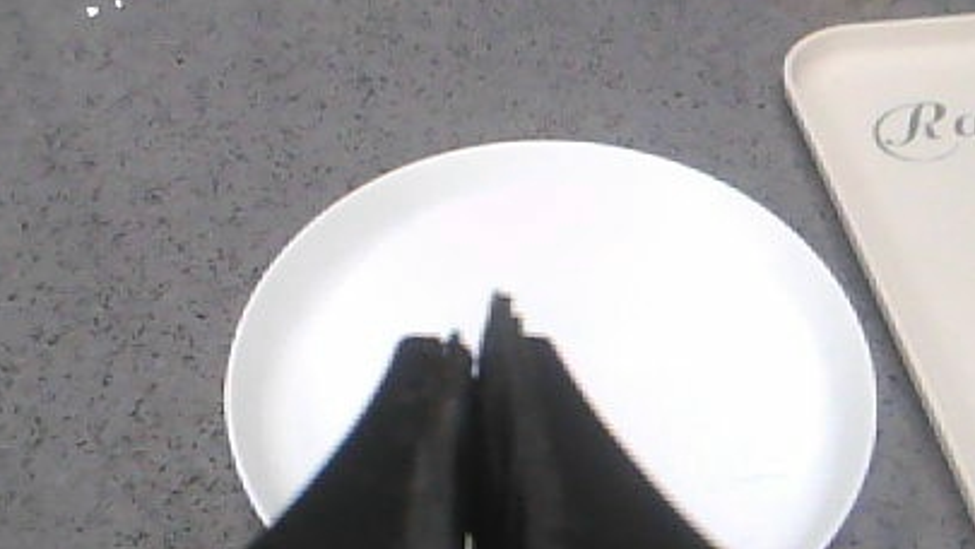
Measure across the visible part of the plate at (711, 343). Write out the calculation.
Actual span ~ 18.5 cm
Opposite edges: (245, 307), (873, 393)
Span in pixels = sqrt((873 - 245)**2 + (393 - 307)**2) = 634 px
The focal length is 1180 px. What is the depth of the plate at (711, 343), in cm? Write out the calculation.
Distance from the camera = focal length * actual span / span in pixels = 1180 * 18.5 / 634 = 34.4 cm
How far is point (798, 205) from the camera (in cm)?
41.5
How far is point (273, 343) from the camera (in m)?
0.359
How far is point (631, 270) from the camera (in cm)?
39.5
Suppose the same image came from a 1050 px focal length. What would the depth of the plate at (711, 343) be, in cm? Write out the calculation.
Distance from the camera = focal length * actual span / span in pixels = 1050 * 18.5 / 634 = 30.6 cm
